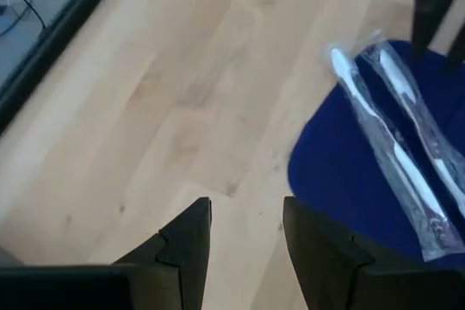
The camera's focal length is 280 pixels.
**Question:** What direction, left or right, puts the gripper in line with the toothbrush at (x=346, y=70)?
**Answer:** right

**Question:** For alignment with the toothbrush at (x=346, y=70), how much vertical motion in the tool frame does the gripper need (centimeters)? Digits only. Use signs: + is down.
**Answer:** -4.4

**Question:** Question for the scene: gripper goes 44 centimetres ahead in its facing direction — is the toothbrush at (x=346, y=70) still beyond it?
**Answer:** no

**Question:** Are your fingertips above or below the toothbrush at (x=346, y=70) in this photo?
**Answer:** below

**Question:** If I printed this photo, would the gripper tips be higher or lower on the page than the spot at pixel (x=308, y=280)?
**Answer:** higher

